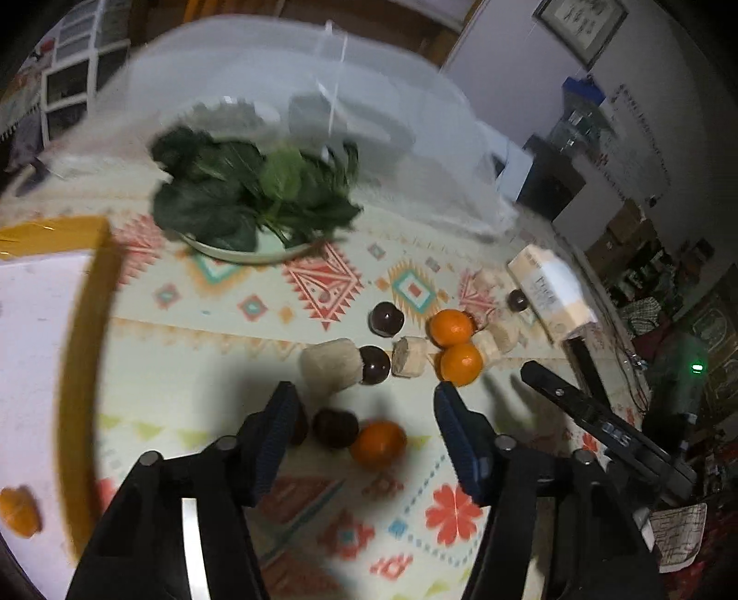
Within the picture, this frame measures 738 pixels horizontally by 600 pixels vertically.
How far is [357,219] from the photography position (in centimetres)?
31.2

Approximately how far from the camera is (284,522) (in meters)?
0.127

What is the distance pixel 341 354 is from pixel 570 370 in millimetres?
345

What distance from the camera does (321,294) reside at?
23.2 cm

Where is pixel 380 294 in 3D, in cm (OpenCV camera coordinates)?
(1.3, -1.7, 25.7)

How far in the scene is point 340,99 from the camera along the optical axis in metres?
0.263

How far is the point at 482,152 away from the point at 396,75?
0.543 feet

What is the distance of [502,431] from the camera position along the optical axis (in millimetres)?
221

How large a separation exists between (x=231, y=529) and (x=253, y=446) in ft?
0.104

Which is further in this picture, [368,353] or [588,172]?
[588,172]

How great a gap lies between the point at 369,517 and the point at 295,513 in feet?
0.153

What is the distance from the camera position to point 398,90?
0.297 meters

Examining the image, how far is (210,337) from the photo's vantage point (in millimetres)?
174

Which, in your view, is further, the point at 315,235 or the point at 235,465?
the point at 315,235

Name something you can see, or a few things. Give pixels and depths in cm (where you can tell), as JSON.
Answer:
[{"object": "dark round fruit", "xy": [336, 428], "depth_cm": 15.3}, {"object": "orange", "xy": [18, 513]}, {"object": "yellow-rimmed white tray", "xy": [87, 323]}]

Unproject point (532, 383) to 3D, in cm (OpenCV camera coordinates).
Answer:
(12.5, 5.3, 18.2)

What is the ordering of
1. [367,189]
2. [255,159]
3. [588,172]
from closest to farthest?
[255,159]
[367,189]
[588,172]

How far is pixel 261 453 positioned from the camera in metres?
0.073
